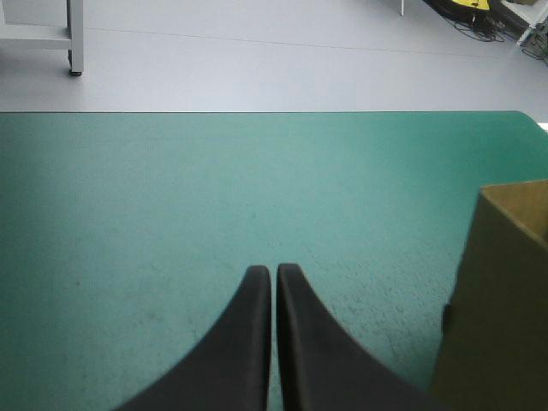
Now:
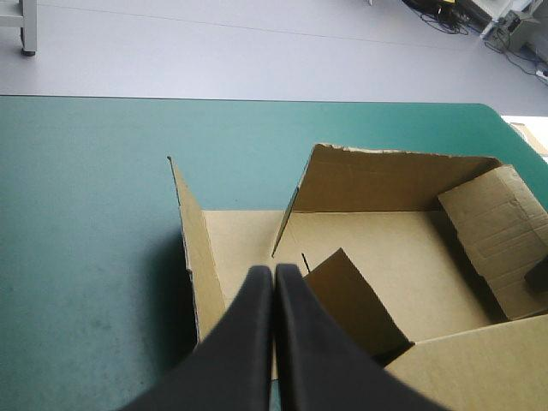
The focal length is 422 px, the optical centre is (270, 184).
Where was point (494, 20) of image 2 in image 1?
[531, 27]
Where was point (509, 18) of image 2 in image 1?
[546, 24]
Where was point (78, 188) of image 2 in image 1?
[132, 195]
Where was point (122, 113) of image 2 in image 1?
[169, 126]
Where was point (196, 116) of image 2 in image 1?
[236, 128]
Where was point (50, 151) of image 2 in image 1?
[108, 162]
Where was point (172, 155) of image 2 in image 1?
[215, 164]
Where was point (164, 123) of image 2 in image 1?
[207, 135]
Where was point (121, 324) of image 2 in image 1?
[173, 317]
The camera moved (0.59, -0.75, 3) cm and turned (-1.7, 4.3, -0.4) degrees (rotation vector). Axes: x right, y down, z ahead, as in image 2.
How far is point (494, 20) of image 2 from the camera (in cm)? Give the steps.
Match in image 1: (531, 27)
Lens distortion: small
Without the rotation = (531, 27) rotated by (1.7, -4.3, 0.4) degrees = (493, 21)
Shift in x = 493 − 494 = -1 px, too small to triangulate
Depth by eye ≈ 482.1 cm
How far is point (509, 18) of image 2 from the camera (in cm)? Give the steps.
Match in image 1: (546, 24)
Lens distortion: small
Without the rotation = (546, 24) rotated by (1.7, -4.3, 0.4) degrees = (507, 19)
Shift in x = 507 − 509 = -2 px, too small to triangulate
Depth by eye ≈ 472.8 cm
